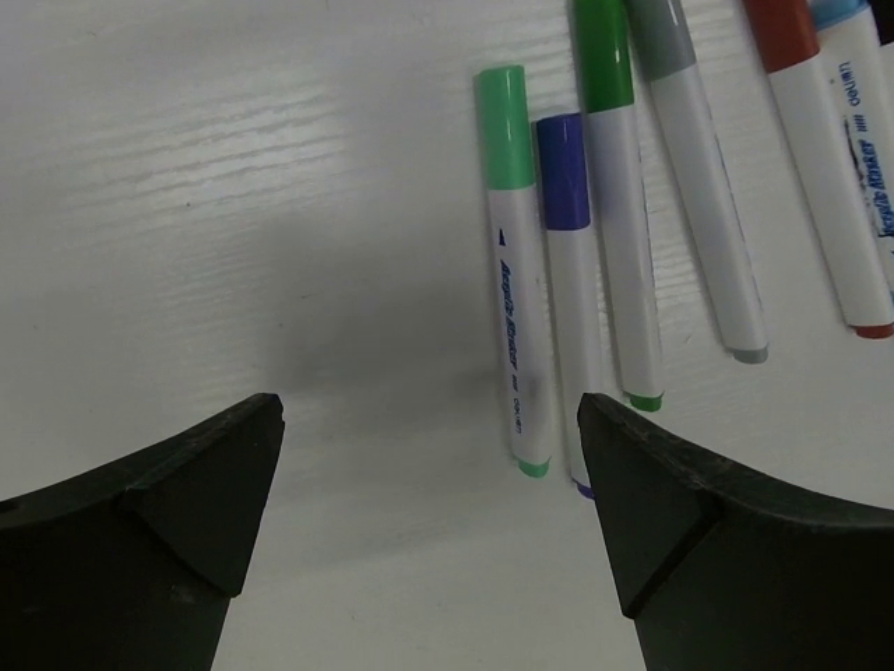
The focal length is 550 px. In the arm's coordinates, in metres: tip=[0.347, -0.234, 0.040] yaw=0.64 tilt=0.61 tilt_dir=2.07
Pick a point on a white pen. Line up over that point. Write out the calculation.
White pen: at (662, 41)
Going straight down, the gripper lands at: (425, 373)
Offset right in the image ~ 0.062 m
Offset up in the image ~ 0.092 m
Image right, in the arm's axes = (cos(yaw), sin(yaw)) = (cos(0.64), sin(0.64)) = (0.802, 0.597)
Image up, in the arm's axes = (-sin(yaw), cos(yaw)) = (-0.597, 0.802)
Move = offset right * image right + offset up * image up = 0.062 * (0.802, 0.597) + 0.092 * (-0.597, 0.802) = (-0.005, 0.111) m
Target = tip + move = (0.347, -0.234) + (-0.005, 0.111) = (0.342, -0.123) m
Distance to move = sqrt((-0.005)**2 + 0.111**2) = 0.111 m
Lined up to begin with (within 0.02 m)? 0.111 >= 0.02, so no
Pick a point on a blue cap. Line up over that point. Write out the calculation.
Blue cap: at (560, 133)
Going straight down, the gripper lands at: (425, 373)
Offset right in the image ~ 0.038 m
Offset up in the image ~ 0.071 m
Image right, in the arm's axes = (cos(yaw), sin(yaw)) = (cos(0.64), sin(0.64)) = (0.802, 0.597)
Image up, in the arm's axes = (-sin(yaw), cos(yaw)) = (-0.597, 0.802)
Move = offset right * image right + offset up * image up = 0.038 * (0.802, 0.597) + 0.071 * (-0.597, 0.802) = (-0.012, 0.080) m
Target = tip + move = (0.347, -0.234) + (-0.012, 0.080) = (0.335, -0.154) m
Distance to move = sqrt((-0.012)**2 + 0.080**2) = 0.081 m
Lined up to begin with (within 0.02 m)? 0.081 >= 0.02, so no
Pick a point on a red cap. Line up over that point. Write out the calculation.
Red cap: at (784, 28)
Going straight down, the gripper lands at: (425, 373)
Offset right in the image ~ 0.095 m
Offset up in the image ~ 0.095 m
Image right, in the arm's axes = (cos(yaw), sin(yaw)) = (cos(0.64), sin(0.64)) = (0.802, 0.597)
Image up, in the arm's axes = (-sin(yaw), cos(yaw)) = (-0.597, 0.802)
Move = offset right * image right + offset up * image up = 0.095 * (0.802, 0.597) + 0.095 * (-0.597, 0.802) = (0.019, 0.133) m
Target = tip + move = (0.347, -0.234) + (0.019, 0.133) = (0.366, -0.101) m
Distance to move = sqrt(0.019**2 + 0.133**2) = 0.134 m
Lined up to begin with (within 0.02 m)? 0.134 >= 0.02, so no
